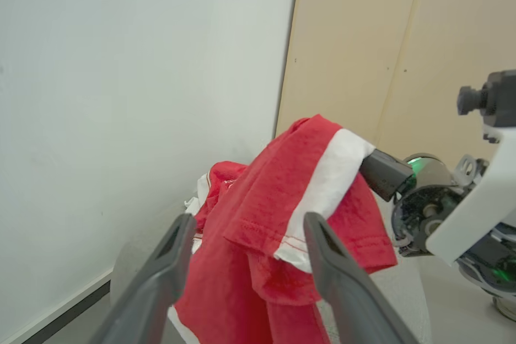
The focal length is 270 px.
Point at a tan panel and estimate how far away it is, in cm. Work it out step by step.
Location: (386, 56)
Edge pixels: (288, 51), (394, 68)
Apparent span = sqrt((394 - 288)^2 + (68 - 51)^2) = 107 px
Real span: about 50.6 cm
Depth = focal length * real span / apparent span = 270 * 50.6 / 107 = 127.7 cm
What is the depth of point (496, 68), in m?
1.087
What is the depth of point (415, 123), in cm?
128.3
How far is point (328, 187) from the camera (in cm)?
17.7
